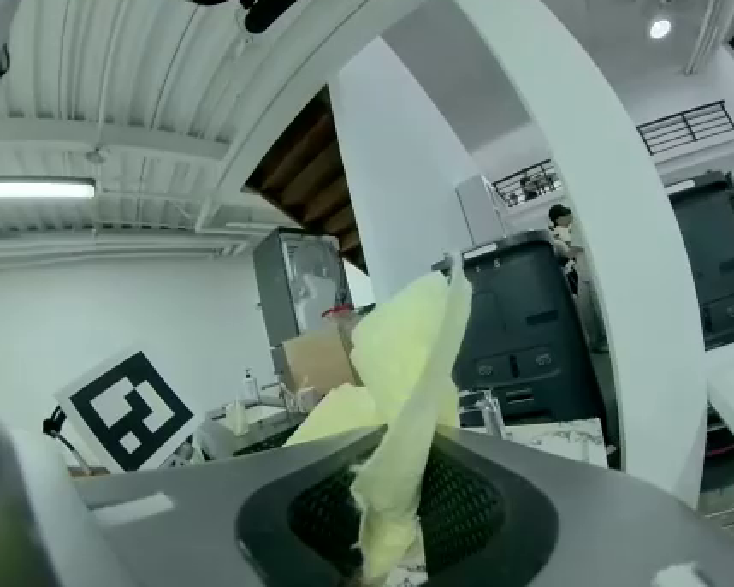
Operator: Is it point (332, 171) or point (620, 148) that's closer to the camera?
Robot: point (620, 148)
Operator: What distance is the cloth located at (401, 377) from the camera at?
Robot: 0.11 metres
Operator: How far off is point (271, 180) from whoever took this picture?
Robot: 2.36 metres
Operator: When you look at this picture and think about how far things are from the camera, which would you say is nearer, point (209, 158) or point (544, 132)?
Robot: point (544, 132)
